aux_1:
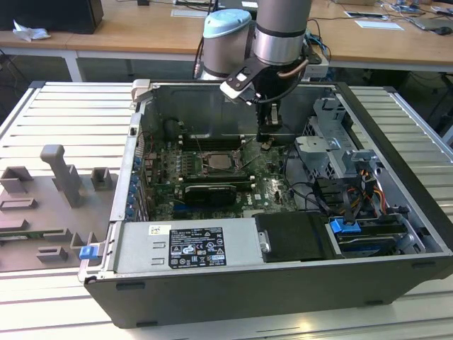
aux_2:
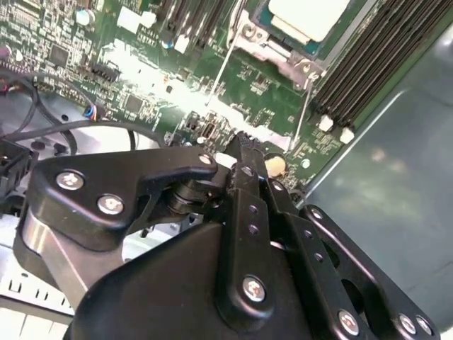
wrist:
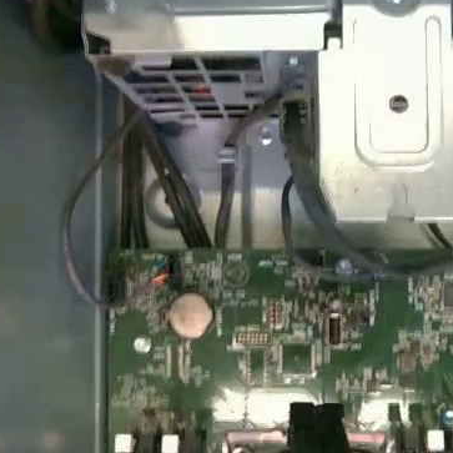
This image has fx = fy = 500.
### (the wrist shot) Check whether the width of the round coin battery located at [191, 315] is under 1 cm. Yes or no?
no

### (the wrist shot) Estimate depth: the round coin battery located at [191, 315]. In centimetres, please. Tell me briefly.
In camera coordinates, the round coin battery located at [191, 315] has a depth of 22.5 cm.

